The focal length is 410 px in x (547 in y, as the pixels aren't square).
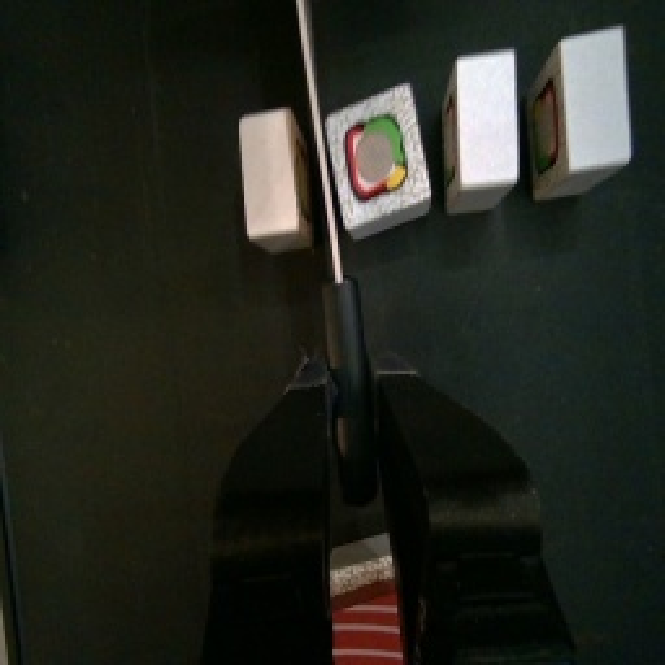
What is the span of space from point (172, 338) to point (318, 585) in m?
0.162

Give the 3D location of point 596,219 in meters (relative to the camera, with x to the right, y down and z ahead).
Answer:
(0.120, -0.038, 0.186)

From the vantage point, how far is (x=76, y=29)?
0.698 ft

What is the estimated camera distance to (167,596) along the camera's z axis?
20.8cm

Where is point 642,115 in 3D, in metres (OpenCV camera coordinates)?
(0.141, -0.074, 0.184)

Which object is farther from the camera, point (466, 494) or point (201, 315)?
point (201, 315)

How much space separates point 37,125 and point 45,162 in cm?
1.5

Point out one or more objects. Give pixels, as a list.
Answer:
- thin knife blade (323, 157)

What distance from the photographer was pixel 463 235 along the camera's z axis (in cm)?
19.0

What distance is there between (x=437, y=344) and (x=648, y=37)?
0.142m

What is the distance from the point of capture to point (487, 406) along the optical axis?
7.42 inches

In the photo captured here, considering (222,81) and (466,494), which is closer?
(466,494)

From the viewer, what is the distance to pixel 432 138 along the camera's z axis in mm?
192

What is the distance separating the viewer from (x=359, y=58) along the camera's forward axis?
0.195 metres

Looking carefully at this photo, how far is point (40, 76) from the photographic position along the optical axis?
0.704 feet

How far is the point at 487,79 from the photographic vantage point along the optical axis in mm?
156

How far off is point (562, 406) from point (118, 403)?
21.8cm
